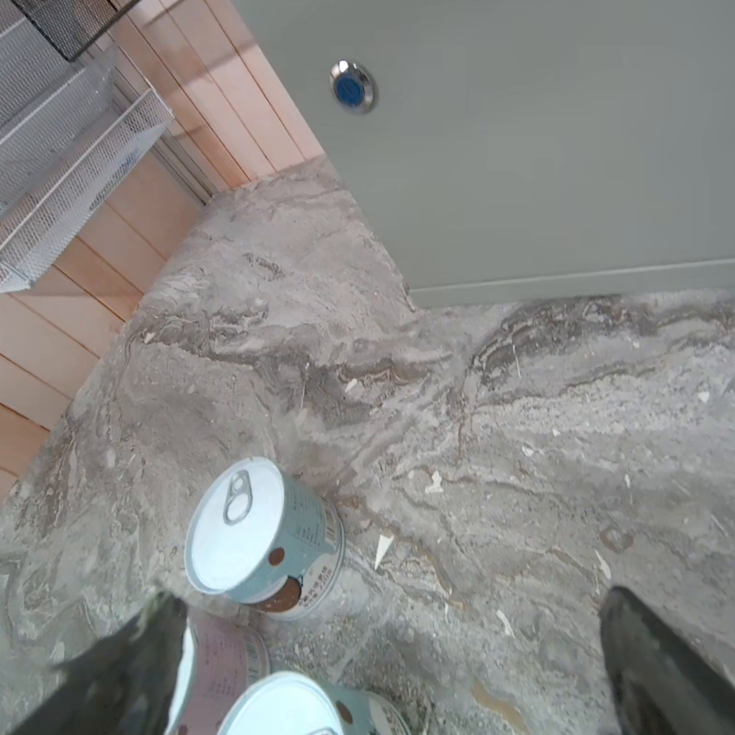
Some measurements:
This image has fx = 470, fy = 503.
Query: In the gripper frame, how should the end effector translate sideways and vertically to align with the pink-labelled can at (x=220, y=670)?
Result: 8.6cm to the left / 16.9cm down
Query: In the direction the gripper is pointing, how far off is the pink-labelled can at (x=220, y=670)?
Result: 8.9cm
